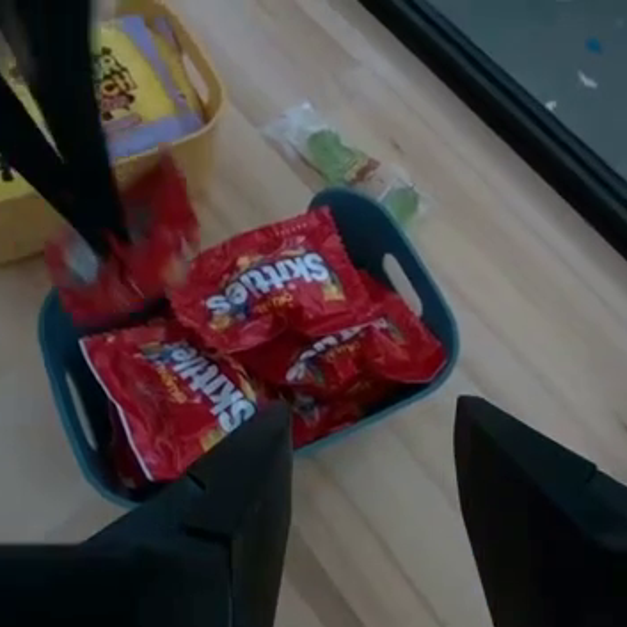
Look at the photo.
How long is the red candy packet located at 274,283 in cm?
Around 7.9cm
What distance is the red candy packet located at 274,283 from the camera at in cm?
Around 23.6cm
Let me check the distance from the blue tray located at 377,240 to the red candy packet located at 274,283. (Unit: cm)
Around 5.8cm
